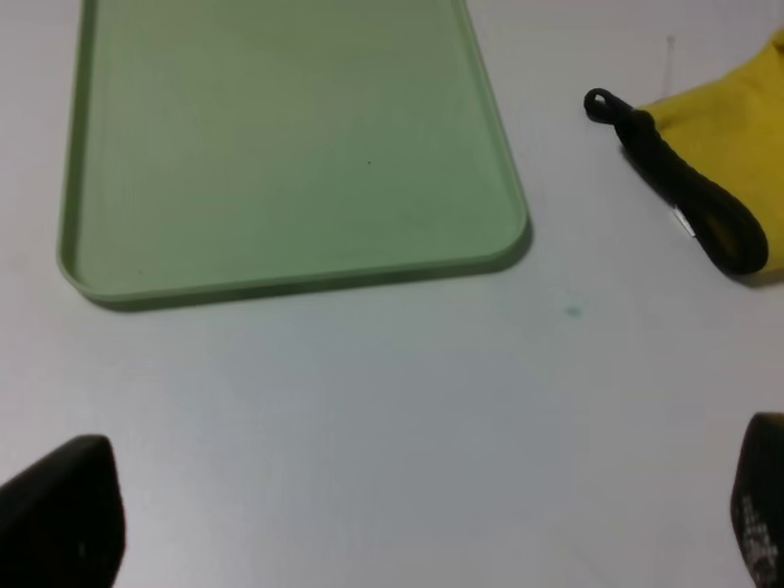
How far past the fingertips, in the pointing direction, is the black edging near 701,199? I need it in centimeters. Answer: 31.6 centimeters
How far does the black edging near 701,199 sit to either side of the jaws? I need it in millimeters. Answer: Right 173 millimeters
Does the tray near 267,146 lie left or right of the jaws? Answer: Left
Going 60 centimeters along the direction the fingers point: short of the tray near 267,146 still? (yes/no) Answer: No
